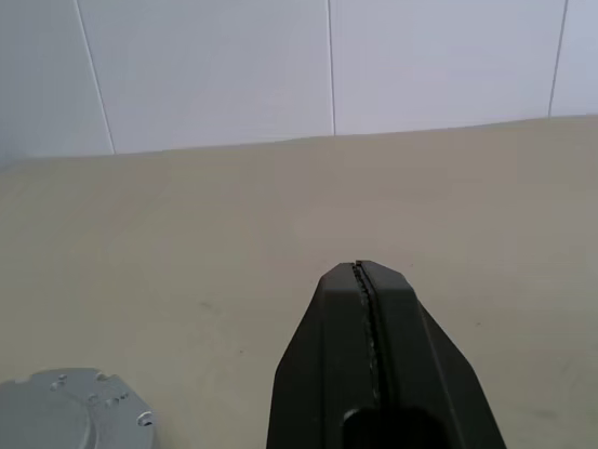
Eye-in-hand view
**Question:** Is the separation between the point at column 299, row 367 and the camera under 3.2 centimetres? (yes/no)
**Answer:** No

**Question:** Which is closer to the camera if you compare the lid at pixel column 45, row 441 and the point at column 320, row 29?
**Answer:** lid at pixel column 45, row 441

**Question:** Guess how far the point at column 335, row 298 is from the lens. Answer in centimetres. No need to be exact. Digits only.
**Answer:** 7

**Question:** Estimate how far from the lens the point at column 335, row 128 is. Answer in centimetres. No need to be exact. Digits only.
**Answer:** 76

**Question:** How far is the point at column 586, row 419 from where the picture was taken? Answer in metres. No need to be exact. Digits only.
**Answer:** 0.17

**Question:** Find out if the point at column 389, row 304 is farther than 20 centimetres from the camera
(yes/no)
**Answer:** No

